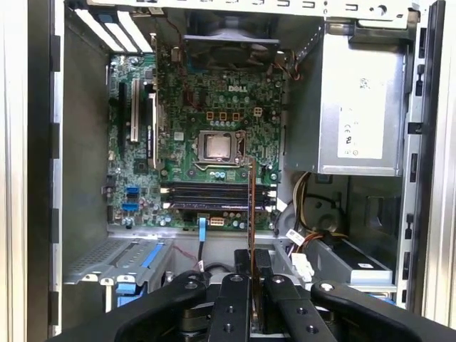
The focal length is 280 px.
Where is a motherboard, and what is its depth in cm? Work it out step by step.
Position in the image: (189, 128)
Edge pixels: (108, 134), (279, 143)
Apparent span = √((279 − 108)² + (143 − 134)²) = 171 px
True span ≈ 24.4 cm
Depth = focal length × true span / apparent span = 280 × 24.4 / 171 = 40.0 cm
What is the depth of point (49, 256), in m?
0.254
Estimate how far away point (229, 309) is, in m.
0.094
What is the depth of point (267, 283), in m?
0.118
